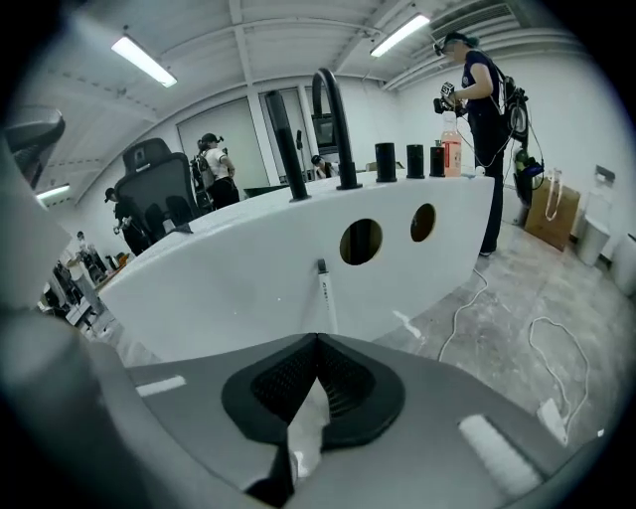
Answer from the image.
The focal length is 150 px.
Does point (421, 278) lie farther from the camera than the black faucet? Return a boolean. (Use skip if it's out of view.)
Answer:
true
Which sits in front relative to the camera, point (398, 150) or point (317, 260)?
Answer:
point (317, 260)
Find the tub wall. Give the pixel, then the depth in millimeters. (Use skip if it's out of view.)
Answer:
(229, 279), 249 mm
